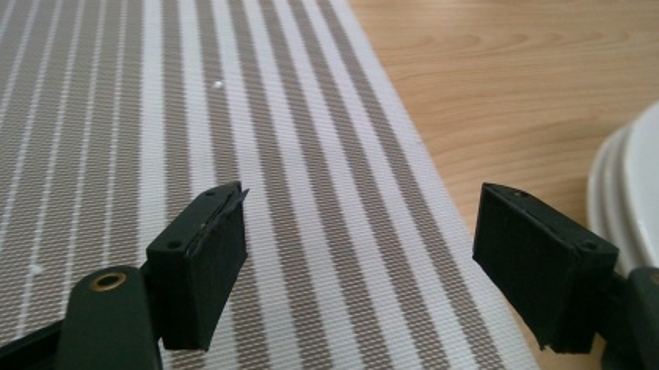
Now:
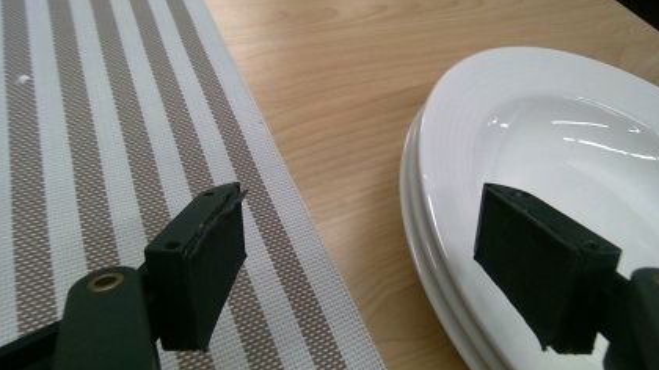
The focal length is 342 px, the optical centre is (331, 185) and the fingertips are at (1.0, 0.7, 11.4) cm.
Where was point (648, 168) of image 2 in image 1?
out of view
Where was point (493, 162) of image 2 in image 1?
out of view
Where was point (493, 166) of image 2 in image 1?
out of view
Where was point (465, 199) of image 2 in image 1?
out of view
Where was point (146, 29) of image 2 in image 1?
[308, 40]
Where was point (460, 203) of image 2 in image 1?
out of view
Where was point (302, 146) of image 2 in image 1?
[459, 171]
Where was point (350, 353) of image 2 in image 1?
out of view
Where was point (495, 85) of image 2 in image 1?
out of view
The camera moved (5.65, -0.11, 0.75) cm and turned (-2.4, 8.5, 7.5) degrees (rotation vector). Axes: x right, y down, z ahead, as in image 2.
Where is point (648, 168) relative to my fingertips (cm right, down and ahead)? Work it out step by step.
Match in image 1: out of view, so can't triangulate
Depth by eye ~ 19.2 cm
Right of the camera ~ 18.0 cm
Down from the camera ~ -1.0 cm
Offset = (right, down, depth) - fingertips = (18.0, -1.0, 19.2) - (1.0, 0.7, 11.4) = (17.0, -1.7, 7.8) cm
If I closed now, would that point be between the fingertips? no
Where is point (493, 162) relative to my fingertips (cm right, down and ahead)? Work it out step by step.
Match in image 1: out of view, so can't triangulate
Depth by eye ~ 17.3 cm
Right of the camera = (x - centre x) * depth / focal length = (493 - 331) * 17.3 / 342 = 8.2 cm
Down from the camera = (y - centre y) * depth / focal length = (162 - 185) * 17.3 / 342 = -1.2 cm
Offset = (right, down, depth) - fingertips = (8.2, -1.2, 17.3) - (1.0, 0.7, 11.4) = (7.2, -1.9, 5.9) cm
If I closed now, would that point be between the fingertips? no
